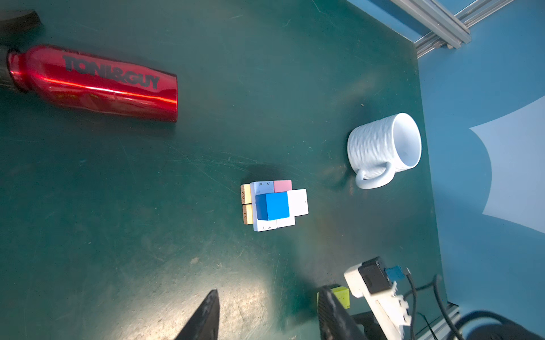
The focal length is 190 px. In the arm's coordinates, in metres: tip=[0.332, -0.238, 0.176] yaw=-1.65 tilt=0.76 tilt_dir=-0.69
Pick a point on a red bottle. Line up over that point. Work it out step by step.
Red bottle: at (76, 79)
Going straight down, the gripper lands at: (203, 248)
Gap right in the image: about -0.115 m
Gap up in the image: about 0.143 m
Image right, in the arm's axes = (cos(yaw), sin(yaw)) = (cos(-1.65), sin(-1.65)) = (-0.079, -0.997)
Image up, in the arm's axes = (-sin(yaw), cos(yaw)) = (0.997, -0.079)
Move = gap right * image right + gap up * image up = -0.115 * (-0.079, -0.997) + 0.143 * (0.997, -0.079) = (0.152, 0.103) m
Goal = tip + move = (0.332, -0.238) + (0.152, 0.103) = (0.484, -0.135) m
Distance to move = sqrt(0.152^2 + 0.103^2) = 0.184 m
Lined up to begin with (within 0.02 m)? 0.184 >= 0.02, so no
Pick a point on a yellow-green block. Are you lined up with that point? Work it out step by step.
Yellow-green block: at (341, 292)
Going straight down, the gripper lands at: (203, 248)
Gap right in the image: about 0.229 m
Gap up in the image: about -0.086 m
Image right, in the arm's axes = (cos(yaw), sin(yaw)) = (cos(-1.65), sin(-1.65)) = (-0.079, -0.997)
Image up, in the arm's axes = (-sin(yaw), cos(yaw)) = (0.997, -0.079)
Move = gap right * image right + gap up * image up = 0.229 * (-0.079, -0.997) + (-0.086) * (0.997, -0.079) = (-0.104, -0.222) m
Goal = tip + move = (0.332, -0.238) + (-0.104, -0.222) = (0.228, -0.460) m
Distance to move = sqrt((-0.104)^2 + (-0.222)^2) = 0.245 m
Lined up (within 0.02 m)? 0.245 >= 0.02, so no
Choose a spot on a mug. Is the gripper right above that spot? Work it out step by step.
Mug: at (385, 143)
Going straight down, the gripper lands at: (203, 248)
Gap right in the image: about 0.263 m
Gap up in the image: about 0.142 m
Image right, in the arm's axes = (cos(yaw), sin(yaw)) = (cos(-1.65), sin(-1.65)) = (-0.079, -0.997)
Image up, in the arm's axes = (-sin(yaw), cos(yaw)) = (0.997, -0.079)
Move = gap right * image right + gap up * image up = 0.263 * (-0.079, -0.997) + 0.142 * (0.997, -0.079) = (0.121, -0.273) m
Goal = tip + move = (0.332, -0.238) + (0.121, -0.273) = (0.453, -0.511) m
Distance to move = sqrt(0.121^2 + (-0.273)^2) = 0.299 m
Lined up (within 0.02 m)? 0.299 >= 0.02, so no
